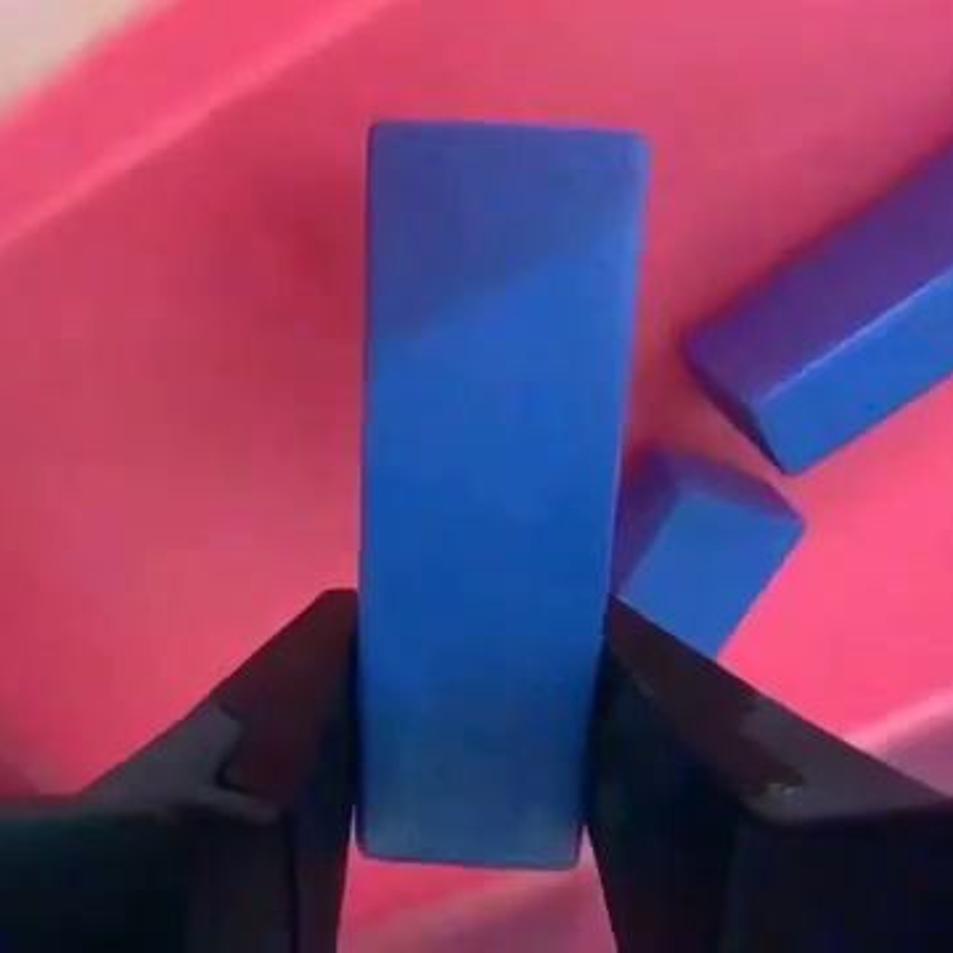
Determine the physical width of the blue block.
0.024 m
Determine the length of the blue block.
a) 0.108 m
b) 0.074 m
b
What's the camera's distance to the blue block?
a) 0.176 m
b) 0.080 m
b
